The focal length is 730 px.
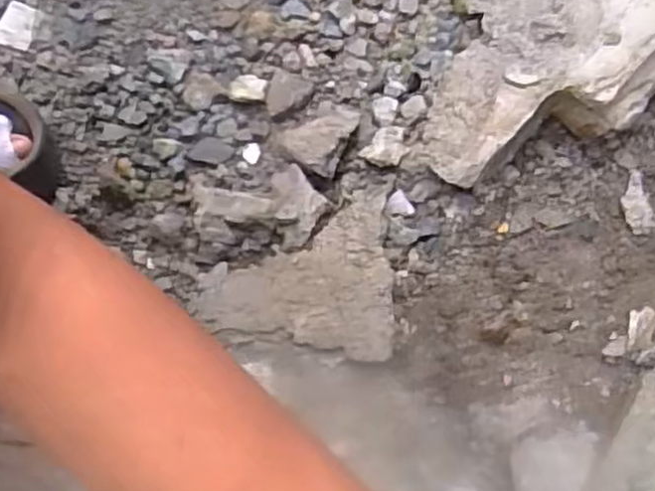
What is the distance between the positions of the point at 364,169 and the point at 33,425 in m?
0.359

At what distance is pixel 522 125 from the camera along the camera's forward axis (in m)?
0.531

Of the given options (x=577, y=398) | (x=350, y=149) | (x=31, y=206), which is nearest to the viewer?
(x=31, y=206)

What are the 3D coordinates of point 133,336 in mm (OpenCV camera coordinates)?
(-72, 34, 277)

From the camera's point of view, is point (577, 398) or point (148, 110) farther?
point (148, 110)

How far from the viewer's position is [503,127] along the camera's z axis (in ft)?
1.714

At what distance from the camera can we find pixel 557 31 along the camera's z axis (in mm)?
564

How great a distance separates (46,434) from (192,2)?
0.458 m

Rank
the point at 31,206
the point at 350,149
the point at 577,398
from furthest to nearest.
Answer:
the point at 350,149
the point at 577,398
the point at 31,206

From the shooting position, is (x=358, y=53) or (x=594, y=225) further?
(x=358, y=53)

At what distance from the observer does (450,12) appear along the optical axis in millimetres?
624

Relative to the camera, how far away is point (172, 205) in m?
0.585

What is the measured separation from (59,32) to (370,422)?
422 millimetres

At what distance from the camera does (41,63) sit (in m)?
0.630

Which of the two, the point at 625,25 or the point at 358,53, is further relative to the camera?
the point at 358,53

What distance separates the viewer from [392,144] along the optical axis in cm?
57.7

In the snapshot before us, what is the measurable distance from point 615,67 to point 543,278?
166 mm

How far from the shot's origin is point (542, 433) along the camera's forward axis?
50.9 centimetres

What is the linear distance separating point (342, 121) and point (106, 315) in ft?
1.119

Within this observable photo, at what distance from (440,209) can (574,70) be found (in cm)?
14.4

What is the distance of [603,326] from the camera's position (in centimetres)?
54.1

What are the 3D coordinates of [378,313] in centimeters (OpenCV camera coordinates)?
(3.6, 4.9, 51.9)

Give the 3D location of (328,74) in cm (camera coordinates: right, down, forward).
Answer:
(0.1, -14.5, 62.2)
